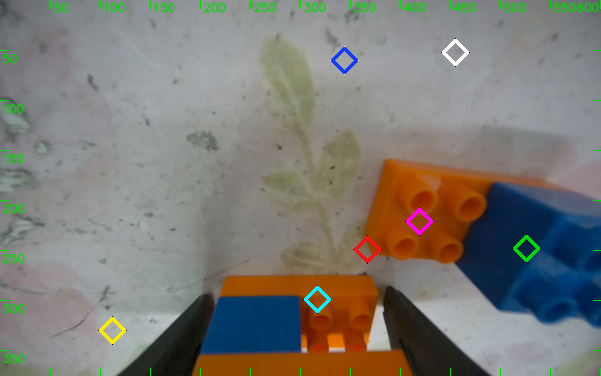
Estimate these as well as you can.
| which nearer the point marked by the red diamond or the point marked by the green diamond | The point marked by the green diamond. |
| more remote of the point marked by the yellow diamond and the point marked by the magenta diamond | The point marked by the yellow diamond. |
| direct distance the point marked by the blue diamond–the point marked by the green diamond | 2.7 inches. |
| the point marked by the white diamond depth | 2.5 inches. |
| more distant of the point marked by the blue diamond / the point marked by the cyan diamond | The point marked by the cyan diamond. |
